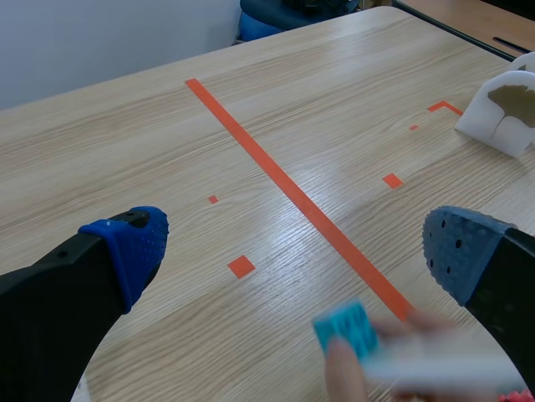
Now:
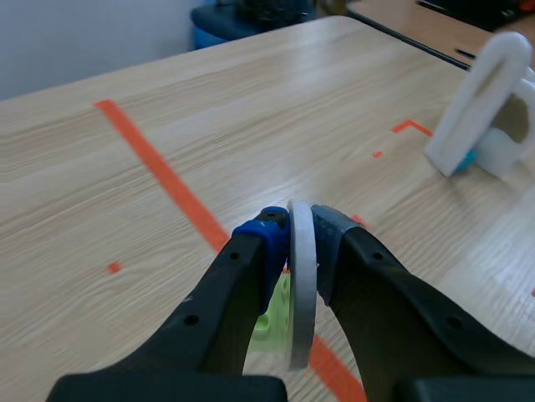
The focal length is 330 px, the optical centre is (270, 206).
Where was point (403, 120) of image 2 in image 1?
[438, 101]
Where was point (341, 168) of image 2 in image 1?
[382, 138]
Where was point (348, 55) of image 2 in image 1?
[392, 43]
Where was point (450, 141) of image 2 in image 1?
[477, 118]
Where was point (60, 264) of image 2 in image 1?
[174, 195]
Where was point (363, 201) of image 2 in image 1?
[399, 163]
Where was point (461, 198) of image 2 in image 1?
[483, 164]
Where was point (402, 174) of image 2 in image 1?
[433, 144]
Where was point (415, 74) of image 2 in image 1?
[452, 61]
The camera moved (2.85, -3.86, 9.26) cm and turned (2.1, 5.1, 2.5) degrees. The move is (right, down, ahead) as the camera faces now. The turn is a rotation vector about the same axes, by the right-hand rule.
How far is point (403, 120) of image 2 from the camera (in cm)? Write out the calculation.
In image 1: (438, 101)
Lens distortion: small
Corrected for the turn = (438, 101) rotated by (-2.1, -5.1, -2.5) degrees = (397, 112)
Shift in y = 112 - 120 = -8 px, too small to triangulate
Estimated depth ≈ 41.0 cm
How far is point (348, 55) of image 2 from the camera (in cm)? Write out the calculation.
In image 1: (392, 43)
Lens distortion: small
Corrected for the turn = (392, 43) rotated by (-2.1, -5.1, -2.5) degrees = (351, 58)
Shift in x = 351 - 348 = 3 px, too small to triangulate
Estimated depth ≈ 49.7 cm
